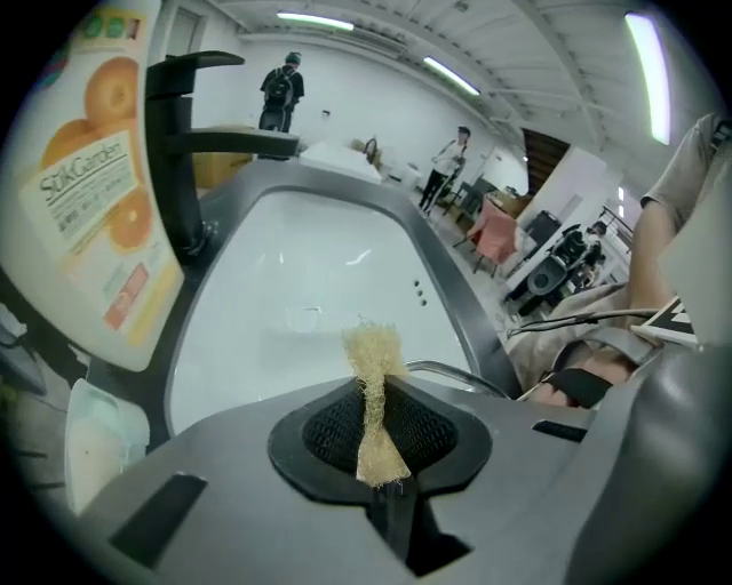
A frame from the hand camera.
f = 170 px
Measured from the camera, the surface at <428, 214> is 304.9 centimeters away.
The nearer to the camera, of the surface at <429, 405> and the surface at <486, 189>, is the surface at <429, 405>.
The distance between the lens and the surface at <279, 147> is 10.5 centimeters.
